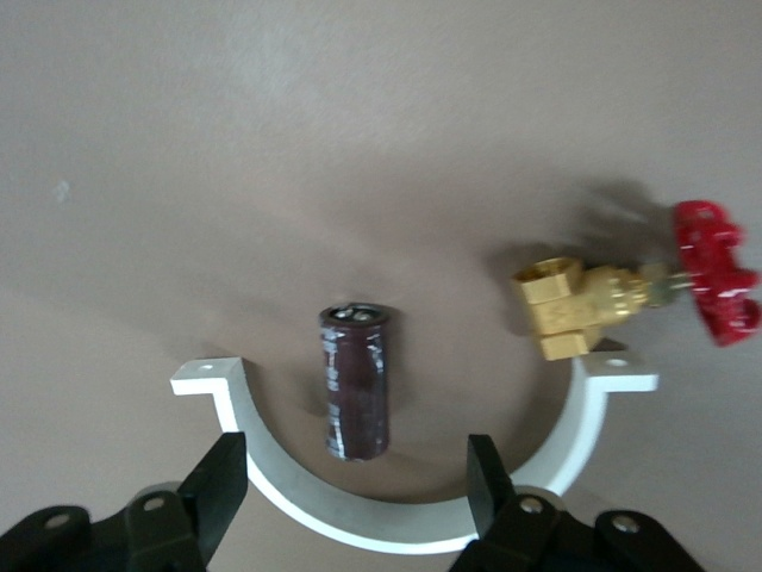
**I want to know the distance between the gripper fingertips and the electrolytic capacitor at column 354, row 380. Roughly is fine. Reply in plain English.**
Around 34 mm to the electrolytic capacitor at column 354, row 380.

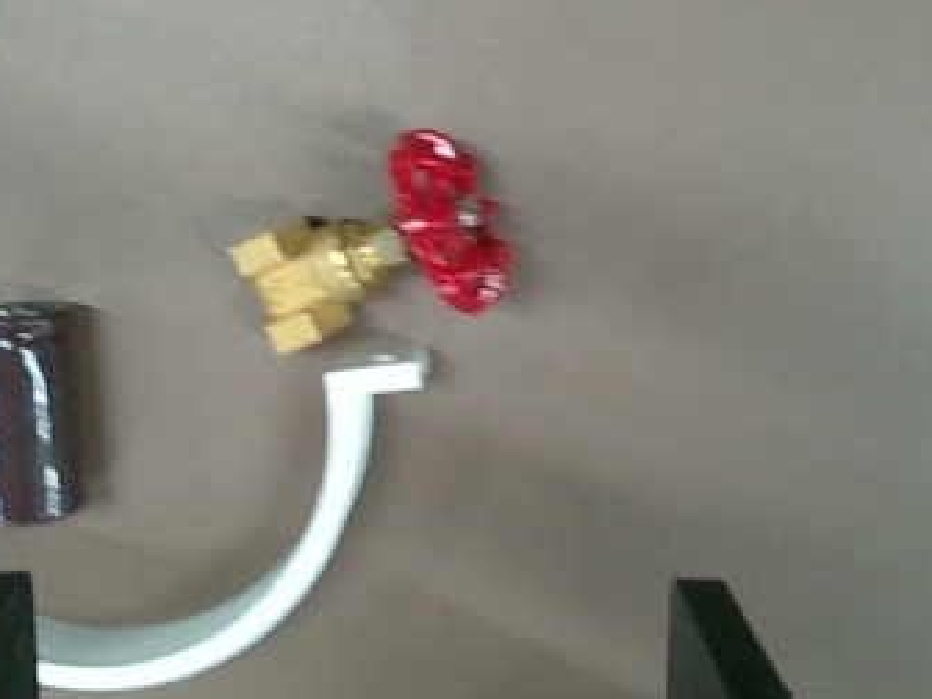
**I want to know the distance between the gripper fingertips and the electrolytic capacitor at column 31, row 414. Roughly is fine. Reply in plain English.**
Around 174 mm to the electrolytic capacitor at column 31, row 414.

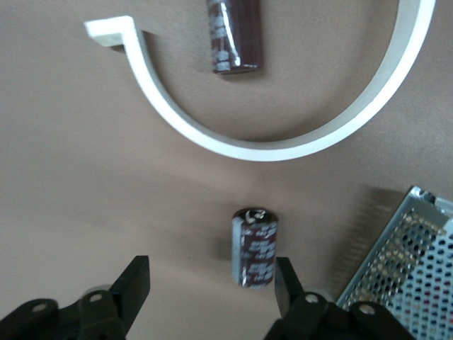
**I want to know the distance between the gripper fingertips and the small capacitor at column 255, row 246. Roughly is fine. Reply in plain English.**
Around 33 mm to the small capacitor at column 255, row 246.

